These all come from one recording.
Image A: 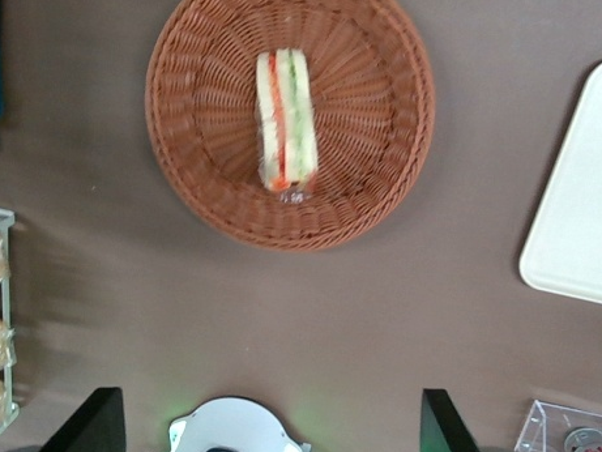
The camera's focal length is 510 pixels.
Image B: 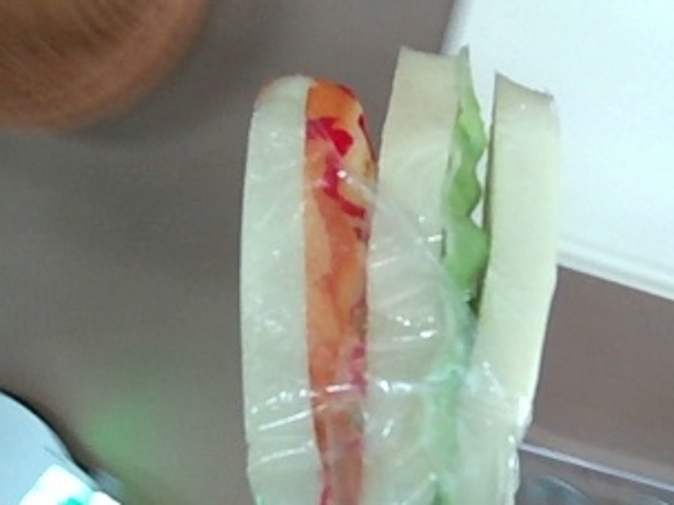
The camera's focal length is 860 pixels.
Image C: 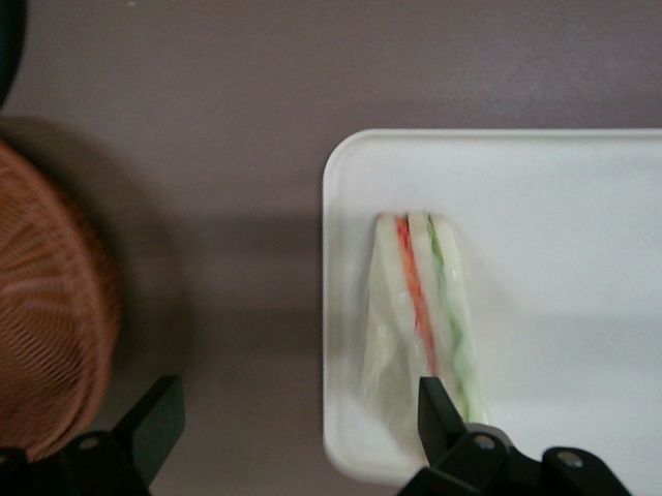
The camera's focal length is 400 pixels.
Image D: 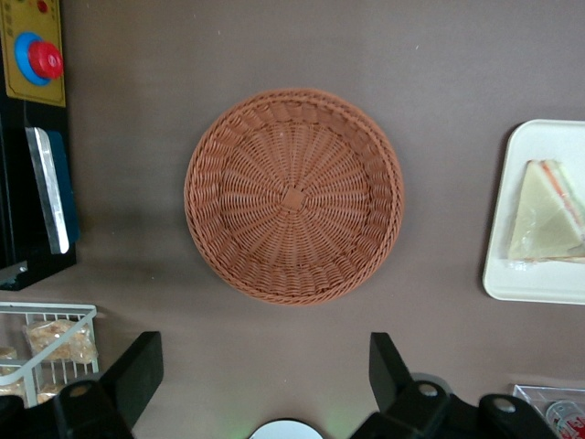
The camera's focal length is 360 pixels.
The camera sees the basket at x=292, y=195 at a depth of 51.4 cm.
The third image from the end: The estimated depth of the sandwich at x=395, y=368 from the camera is 12.2 cm.
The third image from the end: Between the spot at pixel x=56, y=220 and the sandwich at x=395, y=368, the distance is 58.2 cm.
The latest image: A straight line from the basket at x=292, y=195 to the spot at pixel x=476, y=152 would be 26.7 cm long.
